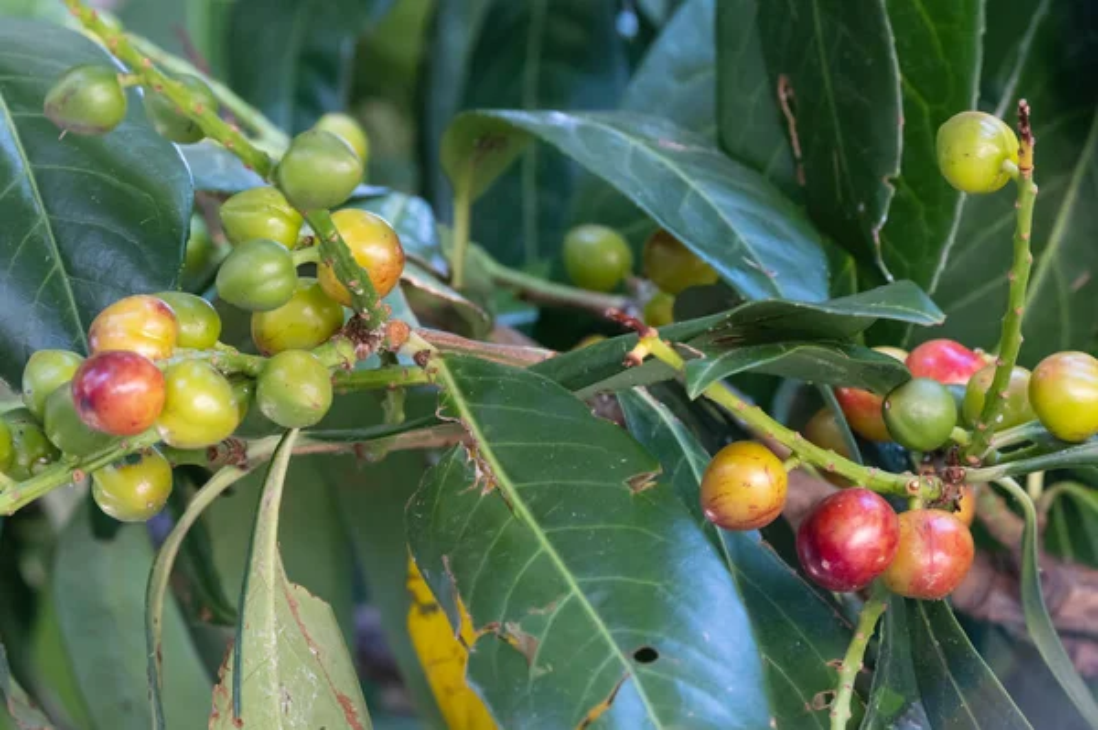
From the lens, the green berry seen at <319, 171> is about 18.8cm away.
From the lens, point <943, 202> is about 26.8cm away.
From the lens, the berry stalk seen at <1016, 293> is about 20.6cm away.
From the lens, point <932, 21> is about 27.2cm away.
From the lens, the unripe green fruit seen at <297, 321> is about 21.3cm away.
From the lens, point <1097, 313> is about 30.3cm away.
